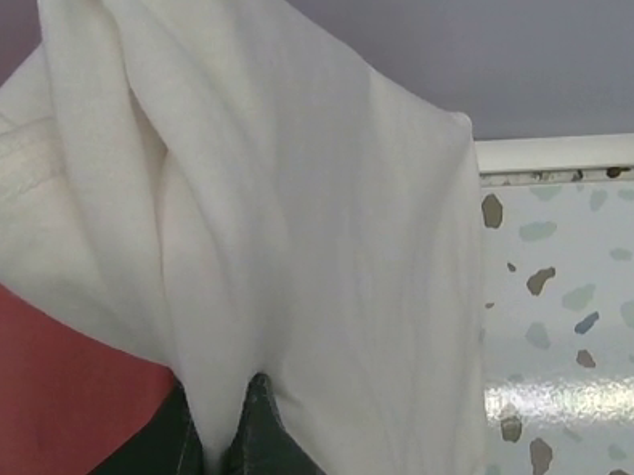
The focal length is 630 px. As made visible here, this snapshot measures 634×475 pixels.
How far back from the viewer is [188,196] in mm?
115

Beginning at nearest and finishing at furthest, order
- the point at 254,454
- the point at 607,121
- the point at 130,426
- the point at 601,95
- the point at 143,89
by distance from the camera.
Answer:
the point at 254,454 < the point at 143,89 < the point at 130,426 < the point at 601,95 < the point at 607,121

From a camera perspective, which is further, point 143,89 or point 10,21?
point 10,21

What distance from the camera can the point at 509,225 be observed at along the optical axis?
0.371 m

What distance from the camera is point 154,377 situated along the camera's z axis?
0.868 ft

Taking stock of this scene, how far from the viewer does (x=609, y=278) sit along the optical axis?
363 mm

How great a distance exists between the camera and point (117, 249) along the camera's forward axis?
4.44 inches

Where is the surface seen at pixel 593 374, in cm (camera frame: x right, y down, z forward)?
(15.0, 7.5, 35.0)

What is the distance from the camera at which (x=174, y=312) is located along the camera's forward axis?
4.36 inches

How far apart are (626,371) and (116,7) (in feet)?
1.094

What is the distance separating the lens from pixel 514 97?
345 millimetres

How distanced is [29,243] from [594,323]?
0.322 metres

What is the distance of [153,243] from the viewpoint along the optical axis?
0.368 ft

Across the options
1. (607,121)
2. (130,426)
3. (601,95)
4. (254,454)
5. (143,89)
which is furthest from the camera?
(607,121)

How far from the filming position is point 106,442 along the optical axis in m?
0.254

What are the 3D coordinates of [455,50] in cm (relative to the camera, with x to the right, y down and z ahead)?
(6.3, -8.6, 30.0)

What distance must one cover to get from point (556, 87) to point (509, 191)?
0.065 m

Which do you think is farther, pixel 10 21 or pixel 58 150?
pixel 10 21

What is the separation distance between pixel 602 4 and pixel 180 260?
233 mm

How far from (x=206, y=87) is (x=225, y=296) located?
0.134 ft

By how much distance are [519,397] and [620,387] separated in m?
0.054

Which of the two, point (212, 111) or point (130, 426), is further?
point (130, 426)

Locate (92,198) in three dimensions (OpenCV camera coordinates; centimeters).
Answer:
(-4.1, -0.7, 11.1)
